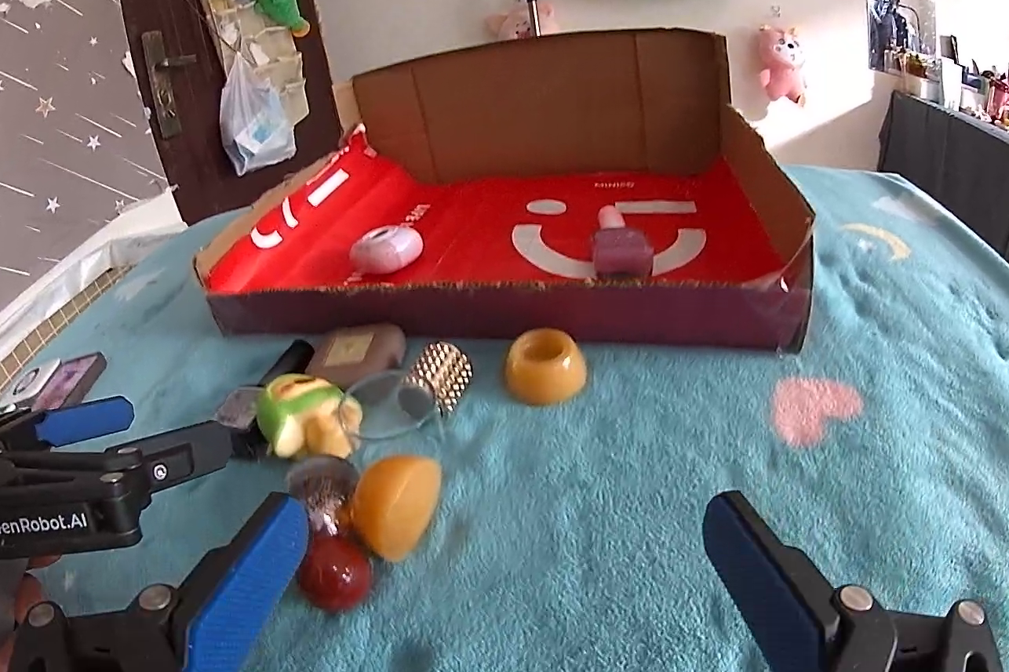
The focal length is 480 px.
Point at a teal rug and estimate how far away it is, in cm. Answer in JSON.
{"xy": [556, 665], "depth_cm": 12.0}
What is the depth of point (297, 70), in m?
1.119
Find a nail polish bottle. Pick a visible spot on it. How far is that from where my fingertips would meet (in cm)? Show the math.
Where the fingertips would meet: pixel (507, 491), depth ≈ 12.9 cm
Nail polish bottle: pixel (621, 251), depth ≈ 26.6 cm
Ahead = object depth - fingertip depth = 26.6 - 12.9 = 13.7 cm
Right of the fingertips ≈ 6.7 cm
Down from the fingertips ≈ -9.8 cm
Straight-line distance = √(ahead² + right² + down²) = √(13.7² + 6.7² + (-9.8)²) = 18.1 cm
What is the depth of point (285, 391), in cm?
18.9
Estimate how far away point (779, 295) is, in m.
0.180
